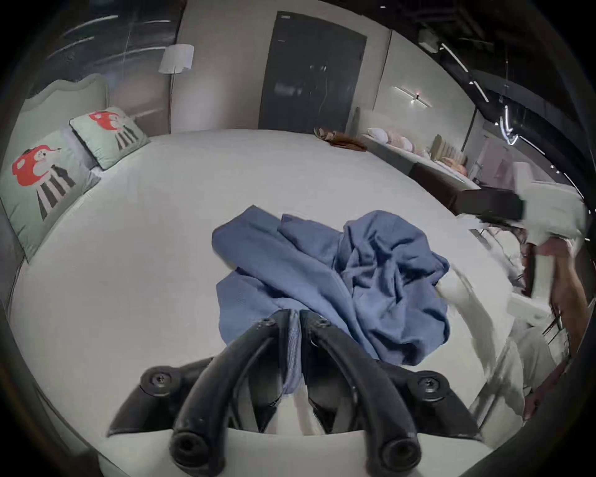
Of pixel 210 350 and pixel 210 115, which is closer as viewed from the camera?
pixel 210 350

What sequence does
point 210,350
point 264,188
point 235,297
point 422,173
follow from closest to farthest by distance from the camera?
point 210,350 < point 235,297 < point 264,188 < point 422,173

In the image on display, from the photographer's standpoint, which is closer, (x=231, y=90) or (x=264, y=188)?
(x=264, y=188)

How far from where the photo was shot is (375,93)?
86.10 inches

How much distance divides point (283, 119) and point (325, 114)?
0.687m

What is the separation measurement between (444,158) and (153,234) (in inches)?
208.19

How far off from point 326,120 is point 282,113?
72.9cm

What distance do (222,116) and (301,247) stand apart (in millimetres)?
2738

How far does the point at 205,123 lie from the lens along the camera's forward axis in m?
1.987

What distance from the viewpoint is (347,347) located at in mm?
66

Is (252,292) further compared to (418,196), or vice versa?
(418,196)

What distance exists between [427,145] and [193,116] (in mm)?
4680

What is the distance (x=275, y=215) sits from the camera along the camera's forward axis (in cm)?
31.5

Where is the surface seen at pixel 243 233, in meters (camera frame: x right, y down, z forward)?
(-0.079, -0.006, 0.246)

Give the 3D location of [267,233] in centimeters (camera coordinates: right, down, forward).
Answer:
(-4.6, -0.6, 25.4)

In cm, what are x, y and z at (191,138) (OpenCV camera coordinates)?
(-56.9, -52.8, 73.4)

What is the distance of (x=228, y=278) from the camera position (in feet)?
0.633

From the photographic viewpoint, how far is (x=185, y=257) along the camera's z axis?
0.212 metres

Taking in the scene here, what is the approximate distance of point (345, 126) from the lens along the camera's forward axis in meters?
2.593

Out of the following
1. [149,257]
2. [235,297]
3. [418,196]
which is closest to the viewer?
[235,297]

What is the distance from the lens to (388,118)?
240.0cm

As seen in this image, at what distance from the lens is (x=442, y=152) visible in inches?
122.12

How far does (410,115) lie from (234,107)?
3276 mm
